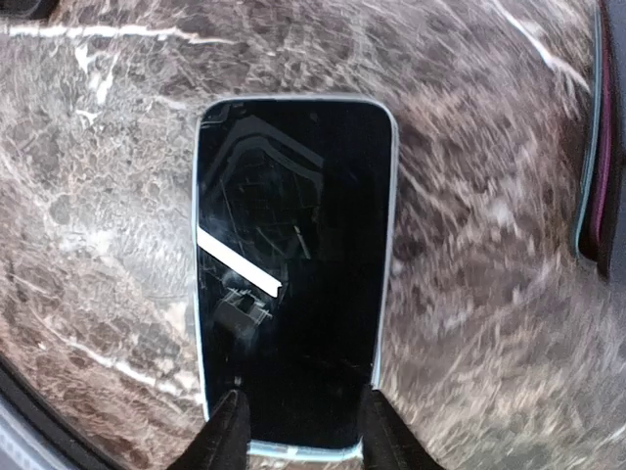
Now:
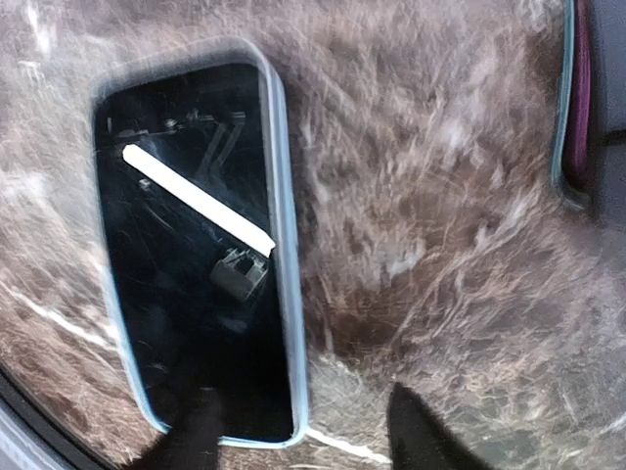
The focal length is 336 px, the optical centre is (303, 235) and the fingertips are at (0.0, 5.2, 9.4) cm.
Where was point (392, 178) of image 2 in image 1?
[452, 254]
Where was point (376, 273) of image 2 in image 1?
[435, 328]
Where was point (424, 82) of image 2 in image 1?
[479, 167]
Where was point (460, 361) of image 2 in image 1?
[493, 392]
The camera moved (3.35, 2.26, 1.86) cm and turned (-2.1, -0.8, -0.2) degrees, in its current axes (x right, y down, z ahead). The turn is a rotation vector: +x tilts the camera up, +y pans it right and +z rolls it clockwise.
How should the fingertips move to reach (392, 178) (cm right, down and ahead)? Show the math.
Match in image 1: (452, 254)
Lens distortion: too large to triangulate
Depth ≈ 11.3 cm
Right of the camera = (x - centre x) * depth / focal length = (392 - 303) * 11.3 / 336 = 3.0 cm
Down from the camera = (y - centre y) * depth / focal length = (178 - 235) * 11.3 / 336 = -1.9 cm
From the fingertips = (right, down, depth) - fingertips = (3.0, -1.9, 11.3) - (0.0, 5.2, 9.4) = (3.0, -7.1, 1.9) cm
Is that point where the fingertips would close? no
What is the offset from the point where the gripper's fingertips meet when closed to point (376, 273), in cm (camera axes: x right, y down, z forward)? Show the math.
Match in image 1: (435, 328)
Lens distortion: too large to triangulate
Depth ≈ 11.8 cm
Right of the camera = (x - centre x) * depth / focal length = (376 - 303) * 11.8 / 336 = 2.6 cm
Down from the camera = (y - centre y) * depth / focal length = (273 - 235) * 11.8 / 336 = 1.3 cm
From the fingertips = (right, down, depth) - fingertips = (2.6, 1.3, 11.8) - (0.0, 5.2, 9.4) = (2.6, -3.9, 2.4) cm
Is that point where the fingertips would close? no
